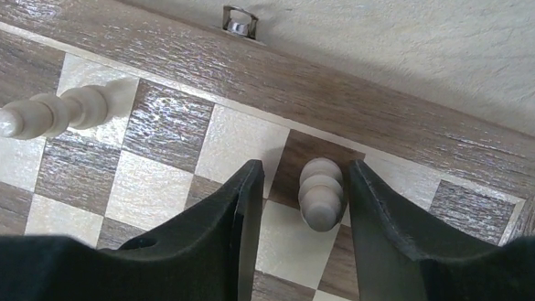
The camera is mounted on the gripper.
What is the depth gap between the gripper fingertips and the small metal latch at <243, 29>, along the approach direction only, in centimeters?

4.7 cm

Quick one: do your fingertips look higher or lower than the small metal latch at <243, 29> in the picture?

lower

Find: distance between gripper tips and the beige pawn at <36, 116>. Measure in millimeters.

89 mm

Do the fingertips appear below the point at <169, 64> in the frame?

yes

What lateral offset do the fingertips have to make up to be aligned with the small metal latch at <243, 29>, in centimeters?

left 2.4 cm

